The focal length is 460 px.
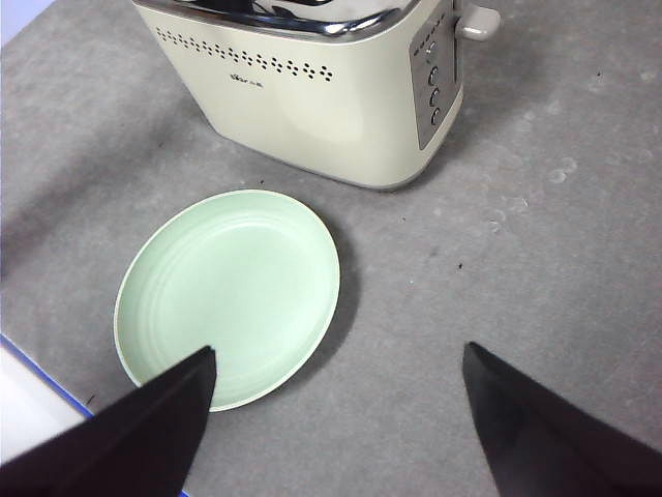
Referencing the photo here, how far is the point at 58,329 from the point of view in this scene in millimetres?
441

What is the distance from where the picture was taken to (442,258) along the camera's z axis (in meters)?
0.391

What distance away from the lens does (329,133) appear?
0.375 meters

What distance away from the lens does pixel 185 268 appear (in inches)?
17.21

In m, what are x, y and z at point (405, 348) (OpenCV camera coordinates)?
(0.052, 0.079, 0.361)

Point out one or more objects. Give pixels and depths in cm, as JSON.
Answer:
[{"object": "counter", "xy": [559, 208], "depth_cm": 39.0}]

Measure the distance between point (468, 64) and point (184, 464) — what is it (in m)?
0.487

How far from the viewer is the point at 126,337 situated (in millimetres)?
396

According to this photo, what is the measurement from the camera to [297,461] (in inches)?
13.36

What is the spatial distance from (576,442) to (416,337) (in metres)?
0.292

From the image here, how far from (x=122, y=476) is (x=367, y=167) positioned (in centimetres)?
33.8

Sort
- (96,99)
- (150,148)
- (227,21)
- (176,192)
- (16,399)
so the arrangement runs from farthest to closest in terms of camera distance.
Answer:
1. (96,99)
2. (150,148)
3. (176,192)
4. (16,399)
5. (227,21)

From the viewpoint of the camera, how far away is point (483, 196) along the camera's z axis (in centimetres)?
41.2

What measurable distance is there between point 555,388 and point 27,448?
42.1 centimetres

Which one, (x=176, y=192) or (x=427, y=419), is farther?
(x=176, y=192)

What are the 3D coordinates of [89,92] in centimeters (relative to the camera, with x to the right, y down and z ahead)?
(-32.7, -20.2, 61.4)

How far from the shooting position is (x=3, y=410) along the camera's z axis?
411 mm

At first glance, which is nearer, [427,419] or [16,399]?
[427,419]
